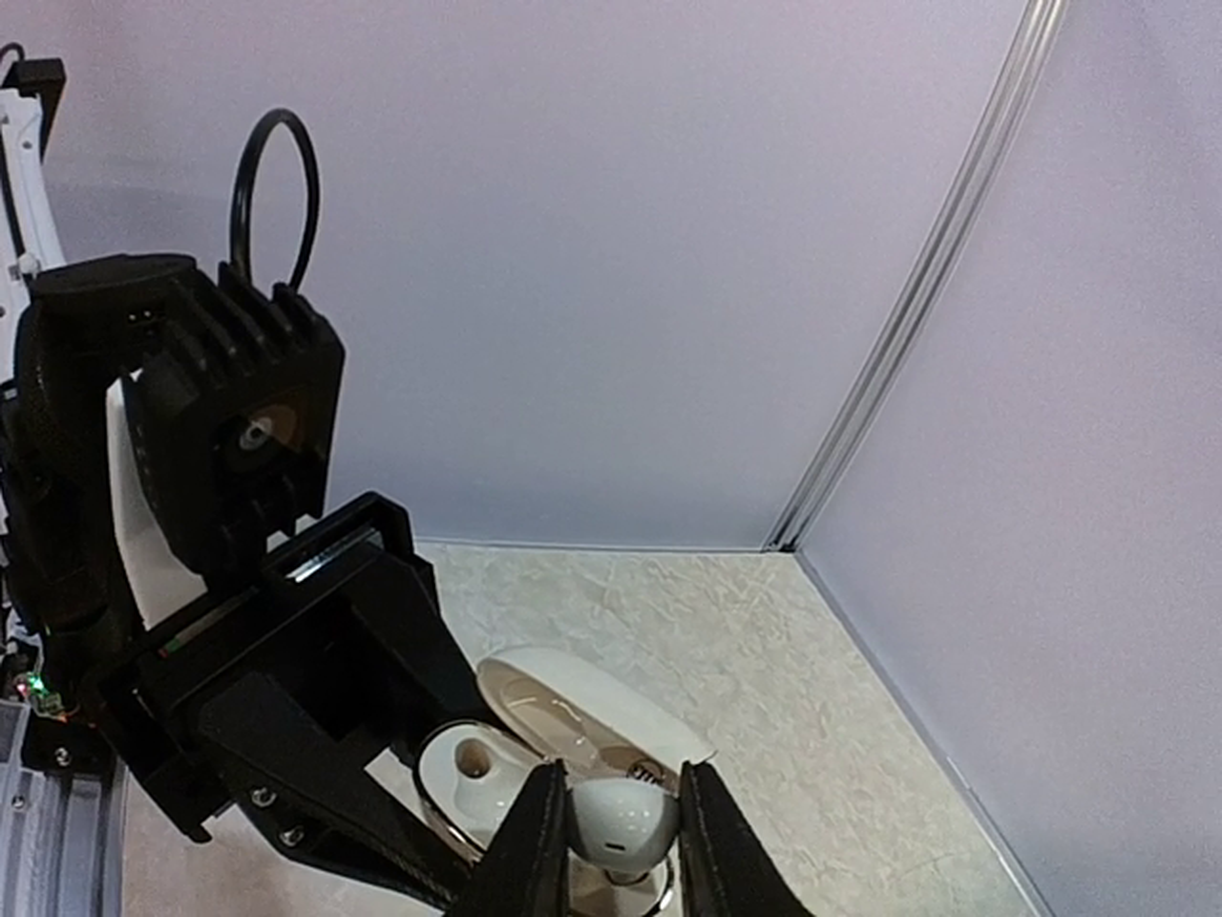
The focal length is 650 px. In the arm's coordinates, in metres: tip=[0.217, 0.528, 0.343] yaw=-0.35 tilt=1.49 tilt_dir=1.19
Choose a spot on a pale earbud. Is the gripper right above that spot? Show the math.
Pale earbud: pixel (621, 816)
Spot straight below the gripper: (621, 791)
Gap right in the picture: about -0.003 m
Gap up in the picture: about -0.011 m
Picture right, in the arm's axes = (cos(yaw), sin(yaw)) = (cos(-0.35), sin(-0.35)) = (0.939, -0.343)
Picture up, in the arm's axes = (-sin(yaw), cos(yaw)) = (0.343, 0.939)
Move = gap right * picture right + gap up * picture up = -0.003 * (0.939, -0.343) + (-0.011) * (0.343, 0.939) = (-0.007, -0.009) m
New position = tip + move = (0.217, 0.528) + (-0.007, -0.009) = (0.210, 0.519) m
Distance to move = sqrt((-0.007)^2 + (-0.009)^2) = 0.011 m
Lined up (within 0.02 m)? 0.011 < 0.02, so yes
